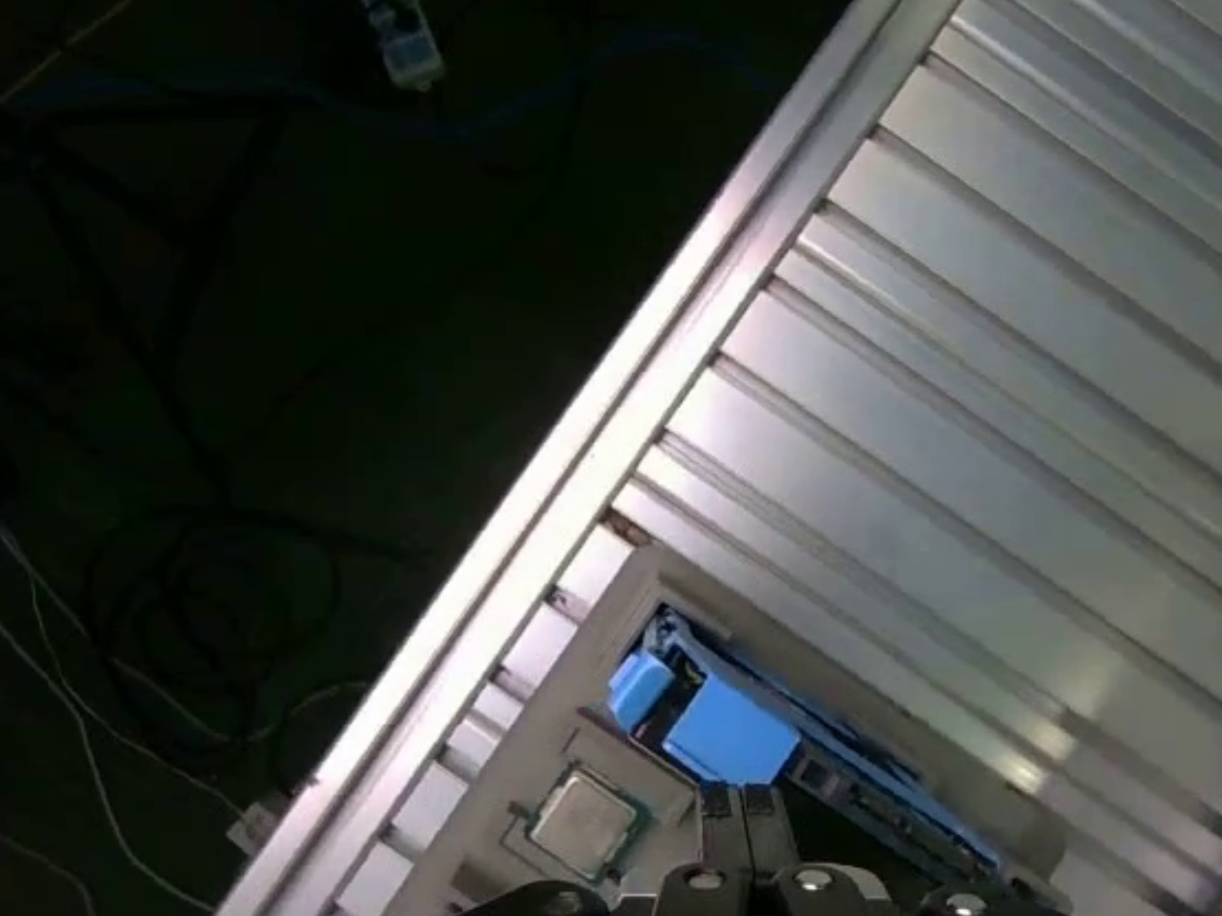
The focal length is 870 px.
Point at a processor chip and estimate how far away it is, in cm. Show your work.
Position in the image: (586, 824)
Edge pixels: (546, 798), (623, 849)
Span in the image = √((623 − 546)² + (849 − 798)²) = 92 px
Real span ≈ 3.7 cm
Distance = focal length × real span / span in the image = 870 × 3.7 / 92 = 35.0 cm
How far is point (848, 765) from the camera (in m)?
0.225
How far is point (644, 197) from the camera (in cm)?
121.2
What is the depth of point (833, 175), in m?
0.369
